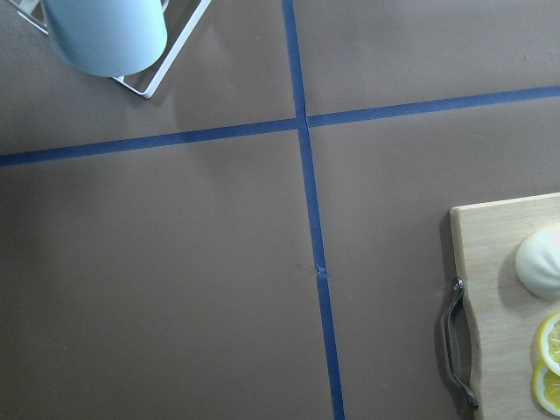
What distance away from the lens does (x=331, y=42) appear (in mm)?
355

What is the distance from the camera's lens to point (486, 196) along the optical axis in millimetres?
359

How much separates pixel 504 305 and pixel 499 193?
97 millimetres

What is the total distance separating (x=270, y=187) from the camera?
35.7 cm

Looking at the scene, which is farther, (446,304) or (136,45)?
(446,304)

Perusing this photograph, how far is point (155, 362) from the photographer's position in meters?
0.358

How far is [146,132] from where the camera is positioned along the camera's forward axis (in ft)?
1.164

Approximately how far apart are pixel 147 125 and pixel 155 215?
79 mm

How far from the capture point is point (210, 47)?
0.354 meters

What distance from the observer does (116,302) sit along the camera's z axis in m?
0.357

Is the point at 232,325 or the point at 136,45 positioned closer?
the point at 136,45

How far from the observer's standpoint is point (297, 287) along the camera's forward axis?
359mm

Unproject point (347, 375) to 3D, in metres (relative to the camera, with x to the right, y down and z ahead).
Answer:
(0.060, 0.145, 0.362)

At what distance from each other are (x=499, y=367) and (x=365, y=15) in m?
0.325

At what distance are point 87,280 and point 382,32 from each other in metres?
0.337

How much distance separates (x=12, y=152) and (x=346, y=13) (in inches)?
12.43

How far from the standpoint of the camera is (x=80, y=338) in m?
0.357

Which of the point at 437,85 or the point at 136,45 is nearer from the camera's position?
the point at 136,45

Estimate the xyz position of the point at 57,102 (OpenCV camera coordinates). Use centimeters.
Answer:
(-19.4, -9.5, 35.3)

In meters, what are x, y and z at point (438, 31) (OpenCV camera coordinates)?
(0.139, -0.158, 0.357)

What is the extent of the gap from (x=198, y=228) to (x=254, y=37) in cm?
17.4
